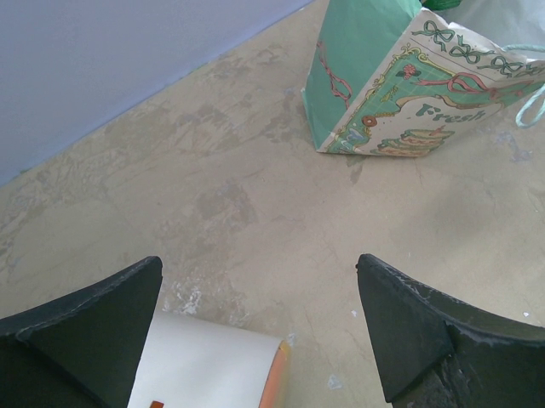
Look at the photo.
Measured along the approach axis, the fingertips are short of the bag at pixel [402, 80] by 23 centimeters.
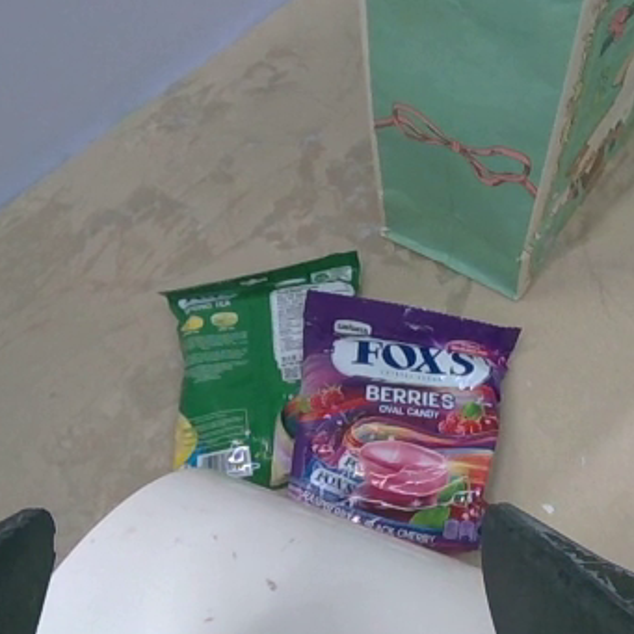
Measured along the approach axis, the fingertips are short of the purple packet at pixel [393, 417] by 20 centimeters.
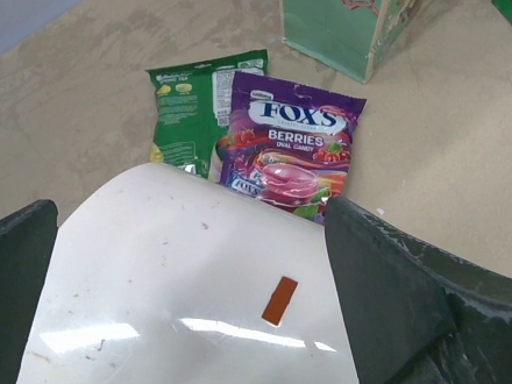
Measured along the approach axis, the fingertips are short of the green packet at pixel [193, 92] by 29 centimeters.
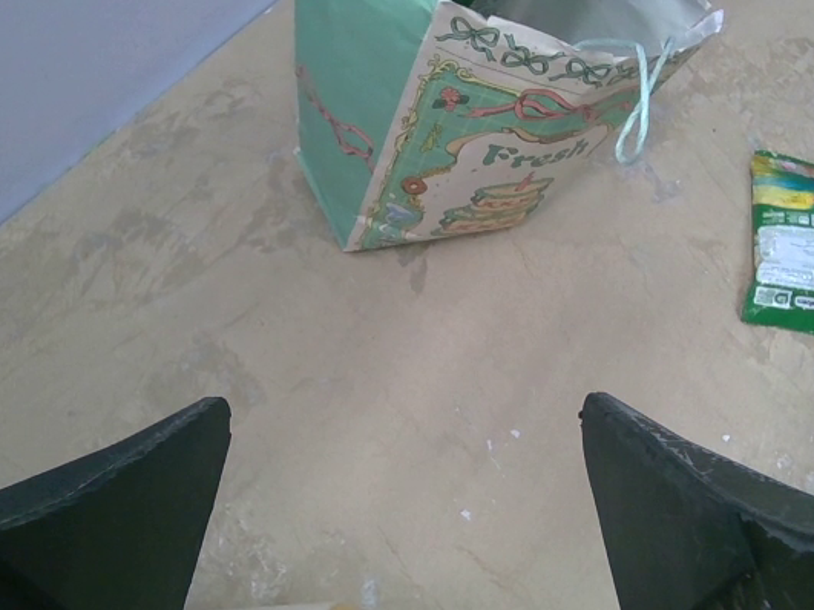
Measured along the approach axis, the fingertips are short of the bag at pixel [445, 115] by 25 centimeters.
